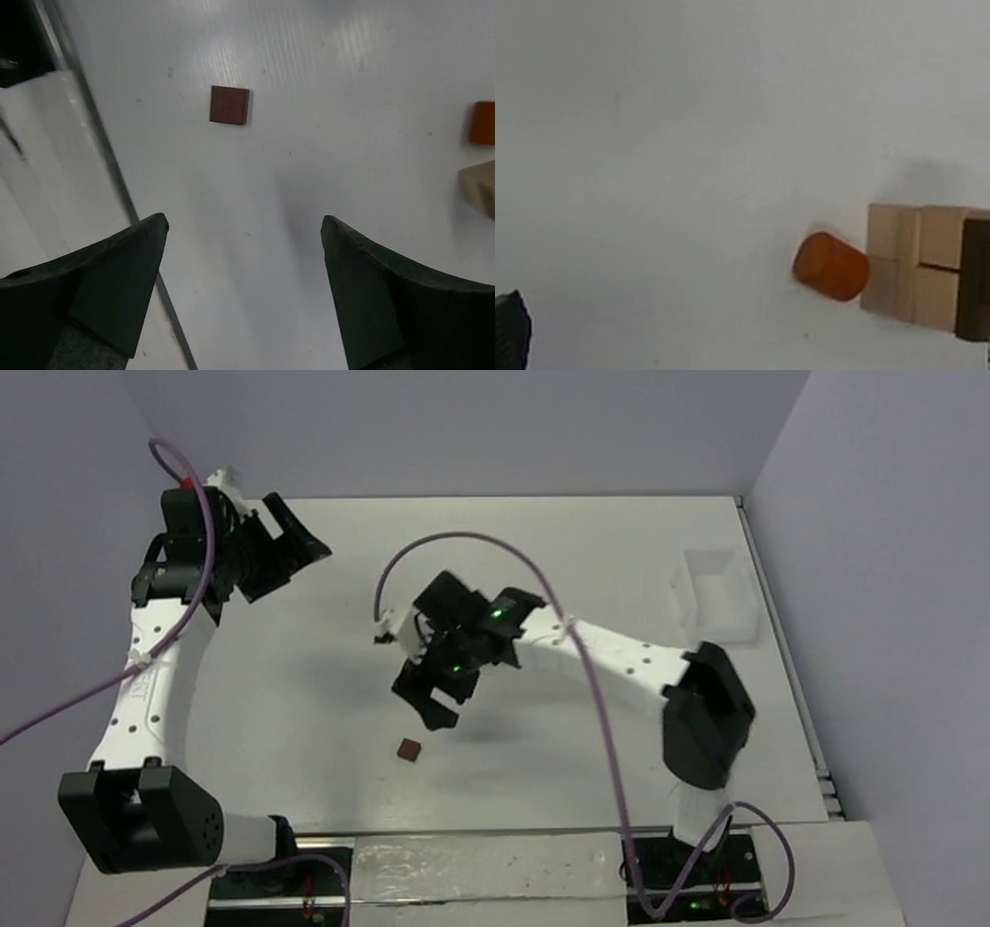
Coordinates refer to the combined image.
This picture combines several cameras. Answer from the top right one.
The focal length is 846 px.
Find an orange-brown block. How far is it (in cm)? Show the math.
Pixel: (829, 265)
Edges: (798, 250), (865, 284)
Apparent size = √((865 − 798)² + (284 − 250)²) = 75 px
True size ≈ 4.0 cm
Distance from the camera = focal length × true size ÷ apparent size = 846 × 4.0 ÷ 75 = 45.1 cm
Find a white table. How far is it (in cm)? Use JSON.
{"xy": [534, 12], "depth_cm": 36.9}
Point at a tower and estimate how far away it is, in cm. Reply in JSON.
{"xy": [930, 265], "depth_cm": 43.7}
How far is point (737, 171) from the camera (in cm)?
43.1
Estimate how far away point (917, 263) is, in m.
0.443
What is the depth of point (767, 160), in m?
0.440
